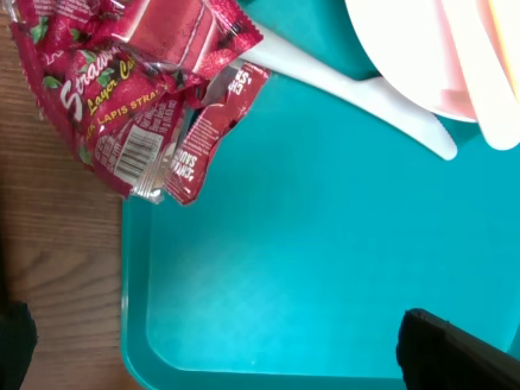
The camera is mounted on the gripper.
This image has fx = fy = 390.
<question>Compared with the jaws, is the white utensil at <492, 95> on the left or the right?</question>
<answer>Right.</answer>
<question>Looking at the wrist feed, should the fingers be moved up or down to point at the white utensil at <492, 95>?</question>
<answer>Up.</answer>
<question>How much lateral travel brings the tool tip in line with the teal tray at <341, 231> (m)?</question>
<answer>0.081 metres right.</answer>
<question>what's the forward distance to the teal tray from the fingertips along the gripper's pointing direction
(in m)</question>
<answer>Around 0.143 metres.</answer>
